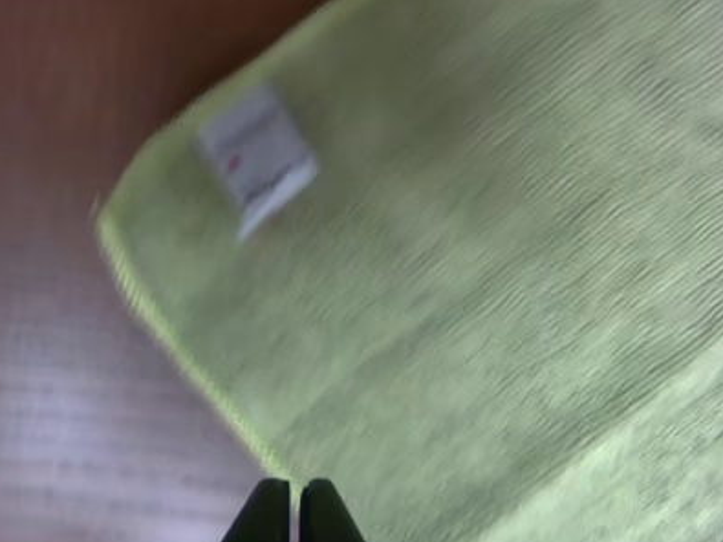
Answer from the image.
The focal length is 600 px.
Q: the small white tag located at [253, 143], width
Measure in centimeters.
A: 2.2 cm
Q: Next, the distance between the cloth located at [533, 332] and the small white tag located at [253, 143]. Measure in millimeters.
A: 94 mm
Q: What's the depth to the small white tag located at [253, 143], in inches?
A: 5.9 in
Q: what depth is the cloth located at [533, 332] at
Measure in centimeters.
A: 16.9 cm
